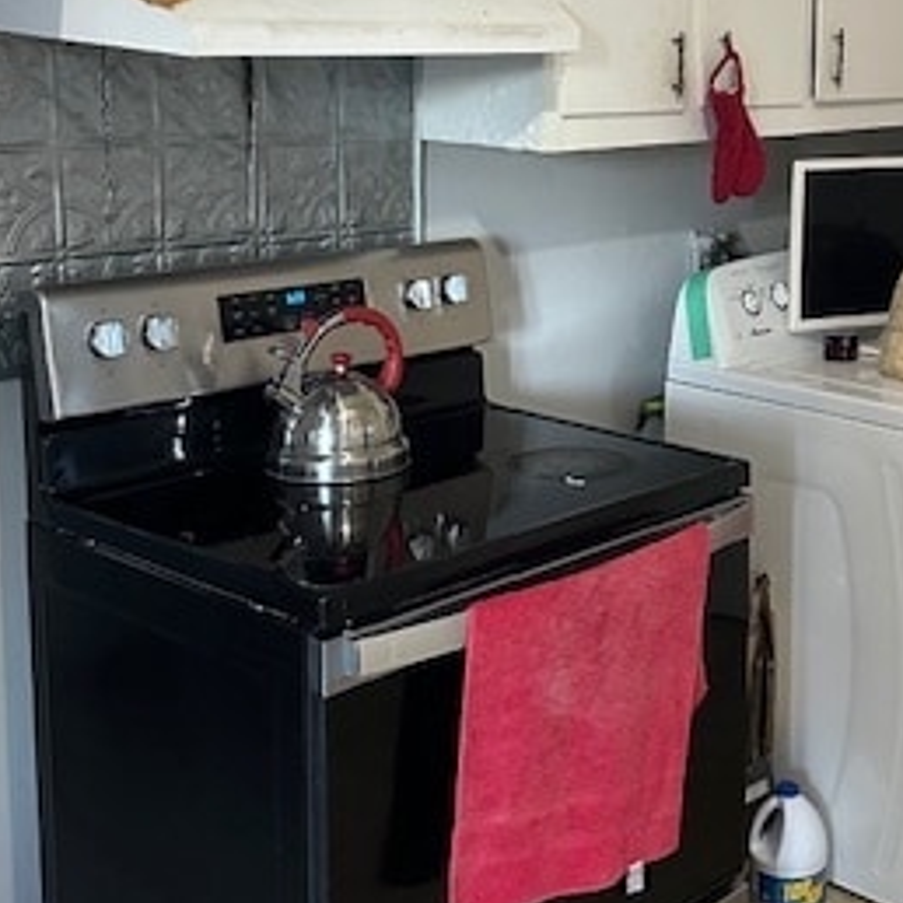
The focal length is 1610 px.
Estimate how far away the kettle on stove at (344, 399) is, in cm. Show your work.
Endpoints: (346, 307), (345, 488)
Physical size: about 23.3 cm
Apparent size = sqrt((346 - 345)^2 + (488 - 307)^2) = 181 px
Distance from the camera = focal length * physical size / apparent size = 1610 * 23.3 / 181 = 207.3 cm
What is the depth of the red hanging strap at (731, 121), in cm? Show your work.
Endpoints: (729, 35), (739, 201)
Physical size: about 26.0 cm
Apparent size = sqrt((739 - 729)^2 + (201 - 35)^2) = 166 px
Distance from the camera = focal length * physical size / apparent size = 1610 * 26.0 / 166 = 252.2 cm
